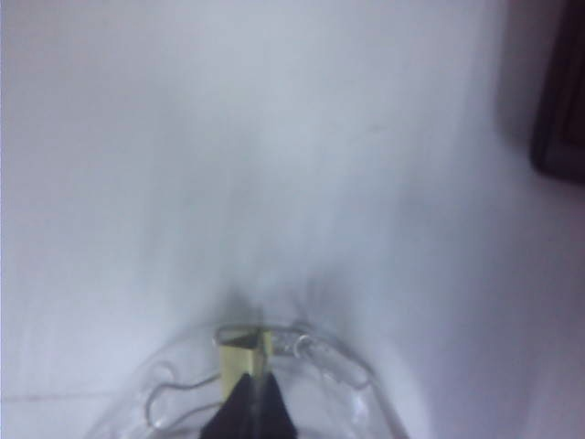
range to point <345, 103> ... 119 mm
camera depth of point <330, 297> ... 126 mm
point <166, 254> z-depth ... 122 mm
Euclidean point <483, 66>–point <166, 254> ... 107 mm
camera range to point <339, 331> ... 127 mm
